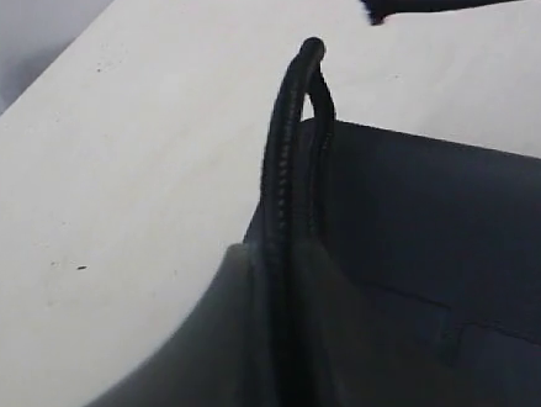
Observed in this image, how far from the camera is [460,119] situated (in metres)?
0.295

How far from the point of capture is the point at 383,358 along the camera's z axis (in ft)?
0.249

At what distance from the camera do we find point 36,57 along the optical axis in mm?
433

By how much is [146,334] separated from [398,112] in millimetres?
169

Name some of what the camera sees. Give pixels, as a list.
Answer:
- black cord (284, 169)

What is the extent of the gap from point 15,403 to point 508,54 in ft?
0.992

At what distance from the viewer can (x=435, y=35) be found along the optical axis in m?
0.323

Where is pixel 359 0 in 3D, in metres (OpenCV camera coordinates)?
(0.053, -0.121, 0.353)

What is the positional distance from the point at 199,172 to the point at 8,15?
0.186 metres

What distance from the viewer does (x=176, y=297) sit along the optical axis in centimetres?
30.9

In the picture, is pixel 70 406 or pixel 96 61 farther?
pixel 96 61

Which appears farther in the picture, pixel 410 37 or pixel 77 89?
pixel 77 89

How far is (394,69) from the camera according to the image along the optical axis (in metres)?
0.323

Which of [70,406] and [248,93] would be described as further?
[248,93]

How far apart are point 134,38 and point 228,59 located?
84 mm

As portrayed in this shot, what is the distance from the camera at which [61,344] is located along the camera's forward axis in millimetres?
321

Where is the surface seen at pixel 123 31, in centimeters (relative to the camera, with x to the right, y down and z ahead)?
(-10.4, -12.2, 42.4)

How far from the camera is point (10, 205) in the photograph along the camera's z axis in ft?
1.259
